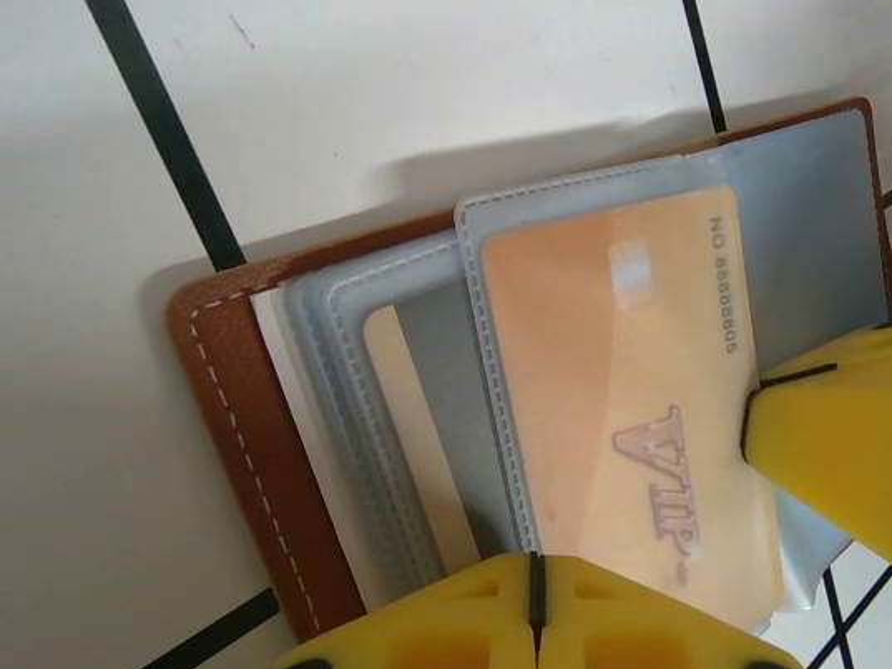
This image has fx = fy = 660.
end effector to the gold card at (618,304) axial: 0.029 meters
the gold card at (618,304) lateral offset from jaws: right: 0.013 meters
the gold card at (618,304) vertical misalignment, end effector frame: up: 0.032 meters
